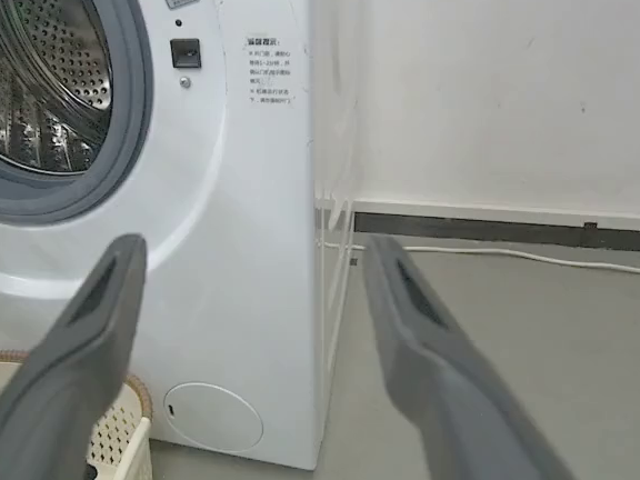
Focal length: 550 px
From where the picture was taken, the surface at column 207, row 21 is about 14.8 inches away.
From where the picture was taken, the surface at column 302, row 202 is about 16.7 inches away.
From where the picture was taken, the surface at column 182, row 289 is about 19.3 inches away.
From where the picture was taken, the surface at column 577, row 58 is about 33.4 inches away.
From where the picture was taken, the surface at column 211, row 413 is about 23.0 inches away.
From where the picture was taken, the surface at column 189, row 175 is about 17.5 inches away.
